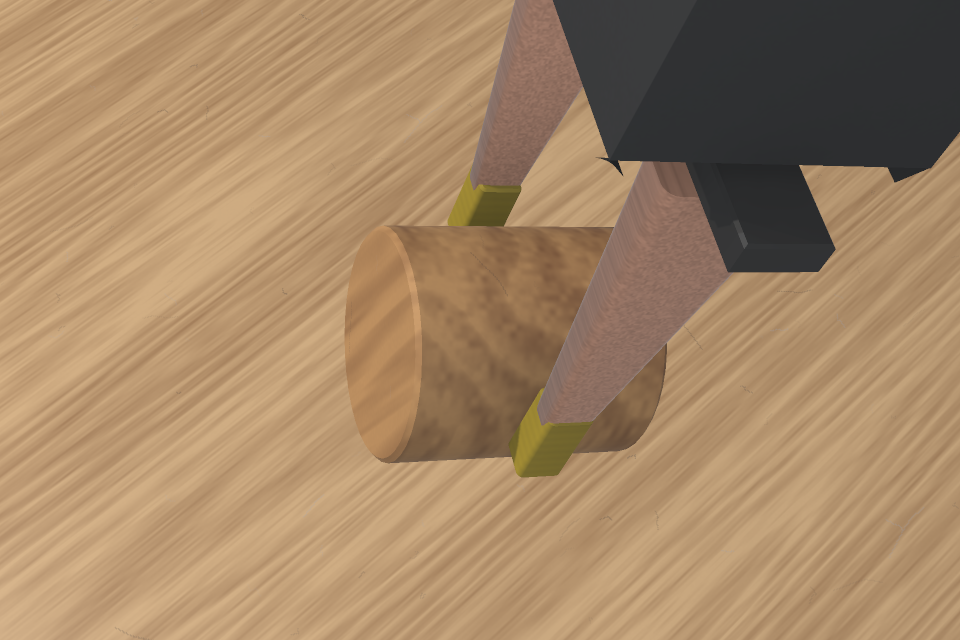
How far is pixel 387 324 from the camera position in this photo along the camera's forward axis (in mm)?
279

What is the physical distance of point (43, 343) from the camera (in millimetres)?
491

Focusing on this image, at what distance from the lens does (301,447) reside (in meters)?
0.475

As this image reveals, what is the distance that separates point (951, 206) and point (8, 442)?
1.048 feet

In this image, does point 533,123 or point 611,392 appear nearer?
point 611,392

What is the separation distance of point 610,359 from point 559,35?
0.185ft

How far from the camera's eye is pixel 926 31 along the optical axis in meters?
0.188

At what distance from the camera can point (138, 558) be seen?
0.455 metres

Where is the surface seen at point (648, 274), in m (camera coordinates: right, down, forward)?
(0.024, -0.007, 0.226)

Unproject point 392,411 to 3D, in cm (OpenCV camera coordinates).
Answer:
(-1.6, 1.6, 27.7)

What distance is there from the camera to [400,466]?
47.3cm

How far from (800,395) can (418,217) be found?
0.138 meters

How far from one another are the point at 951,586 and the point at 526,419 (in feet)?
0.777

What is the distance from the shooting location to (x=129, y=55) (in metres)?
0.554

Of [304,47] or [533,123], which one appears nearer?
[533,123]

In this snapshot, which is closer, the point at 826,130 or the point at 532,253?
the point at 826,130

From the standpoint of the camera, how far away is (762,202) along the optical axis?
204 millimetres

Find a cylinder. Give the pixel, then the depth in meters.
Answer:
(472, 339), 0.268 meters
